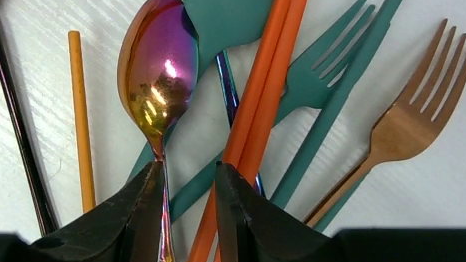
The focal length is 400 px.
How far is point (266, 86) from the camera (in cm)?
15.5
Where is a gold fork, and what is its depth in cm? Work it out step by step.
Location: (405, 131)
Edges: (377, 122), (421, 152)
Span in the image = √((421 − 377)² + (152 − 122)²) = 53 px
Actual span ≈ 2.2 cm
Depth = focal length × actual span ÷ span in the image = 400 × 2.2 ÷ 53 = 16.6 cm
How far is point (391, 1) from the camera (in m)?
0.150
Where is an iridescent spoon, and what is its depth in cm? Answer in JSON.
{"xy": [158, 52], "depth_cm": 14.2}
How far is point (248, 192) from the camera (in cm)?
10.6
